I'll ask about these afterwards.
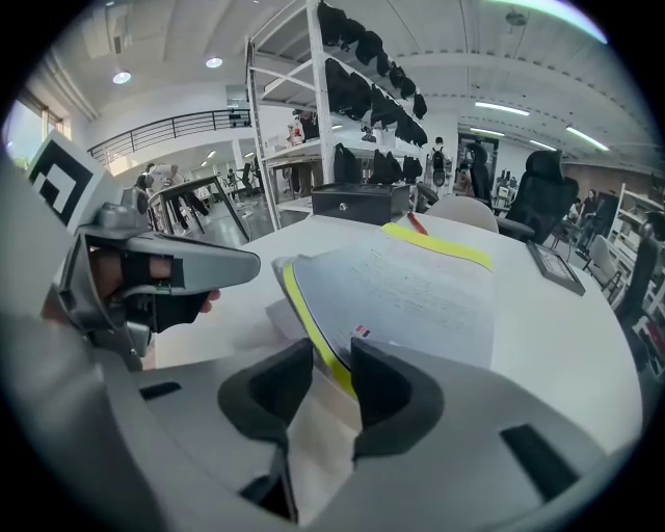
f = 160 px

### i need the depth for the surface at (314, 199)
42.7 centimetres

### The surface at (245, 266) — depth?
12.8 centimetres

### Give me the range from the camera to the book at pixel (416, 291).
16.1 centimetres

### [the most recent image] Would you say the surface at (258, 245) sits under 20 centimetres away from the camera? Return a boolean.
False

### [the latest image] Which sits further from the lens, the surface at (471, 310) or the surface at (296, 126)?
The surface at (296, 126)

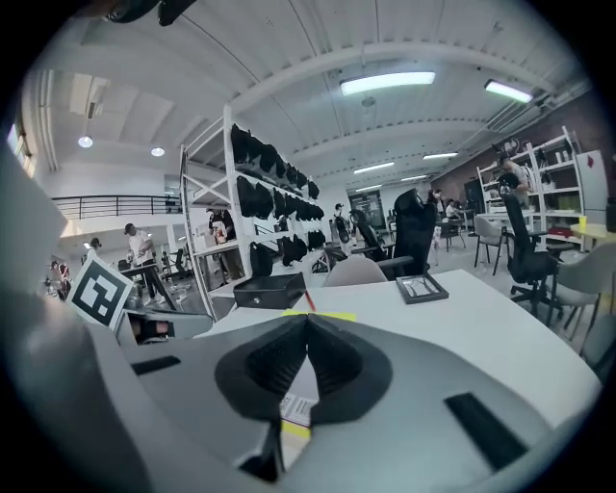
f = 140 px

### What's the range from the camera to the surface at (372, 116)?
204.5 centimetres

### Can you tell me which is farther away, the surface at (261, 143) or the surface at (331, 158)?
The surface at (331, 158)

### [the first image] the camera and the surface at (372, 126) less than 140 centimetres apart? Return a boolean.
True

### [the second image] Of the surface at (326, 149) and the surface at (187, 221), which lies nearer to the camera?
The surface at (187, 221)

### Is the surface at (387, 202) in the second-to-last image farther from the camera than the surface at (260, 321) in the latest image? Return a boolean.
False

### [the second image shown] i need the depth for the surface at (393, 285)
41.6 centimetres

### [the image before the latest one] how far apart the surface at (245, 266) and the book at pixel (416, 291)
17.6 centimetres

